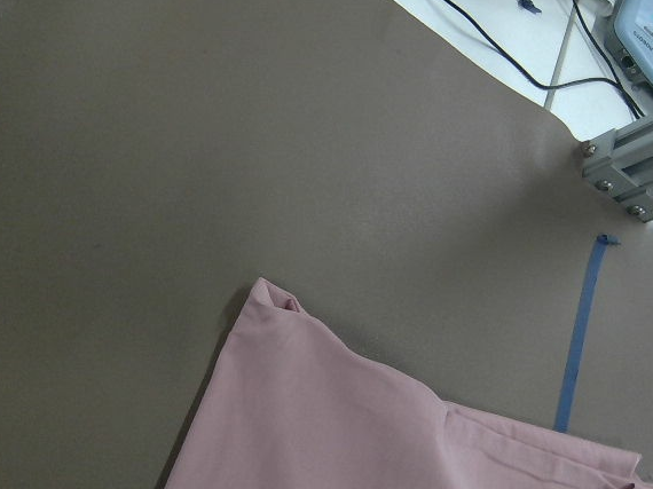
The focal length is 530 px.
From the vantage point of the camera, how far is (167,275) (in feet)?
0.781

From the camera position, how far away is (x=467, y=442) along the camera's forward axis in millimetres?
280

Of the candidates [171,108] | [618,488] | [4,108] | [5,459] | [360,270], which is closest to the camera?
[5,459]

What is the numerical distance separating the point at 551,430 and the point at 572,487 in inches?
1.30

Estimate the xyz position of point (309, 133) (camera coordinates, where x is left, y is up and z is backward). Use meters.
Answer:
(0.009, 0.060, -0.291)

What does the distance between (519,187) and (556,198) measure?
31 mm

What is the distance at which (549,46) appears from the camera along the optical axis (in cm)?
57.6

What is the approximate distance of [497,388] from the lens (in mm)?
299

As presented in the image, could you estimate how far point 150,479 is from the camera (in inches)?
8.39

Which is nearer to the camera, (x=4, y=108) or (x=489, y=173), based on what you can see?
(x=4, y=108)

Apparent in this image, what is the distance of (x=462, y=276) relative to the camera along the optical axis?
31.0 cm

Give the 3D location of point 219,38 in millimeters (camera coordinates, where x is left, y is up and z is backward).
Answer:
(57, 109, -283)

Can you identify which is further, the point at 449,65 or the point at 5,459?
the point at 449,65

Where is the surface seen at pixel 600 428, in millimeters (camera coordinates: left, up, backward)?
(-166, -112, -324)

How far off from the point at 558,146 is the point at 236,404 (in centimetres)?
28.1

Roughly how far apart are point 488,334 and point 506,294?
0.030m

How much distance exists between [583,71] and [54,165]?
56.0cm

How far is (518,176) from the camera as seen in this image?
1.153 feet

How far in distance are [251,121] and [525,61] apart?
1.270 feet

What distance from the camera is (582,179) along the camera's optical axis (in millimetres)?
376

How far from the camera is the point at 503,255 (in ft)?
1.076

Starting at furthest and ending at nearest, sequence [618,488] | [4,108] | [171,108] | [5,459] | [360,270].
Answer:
1. [618,488]
2. [360,270]
3. [171,108]
4. [4,108]
5. [5,459]

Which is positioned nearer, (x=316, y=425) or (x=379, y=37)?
(x=316, y=425)
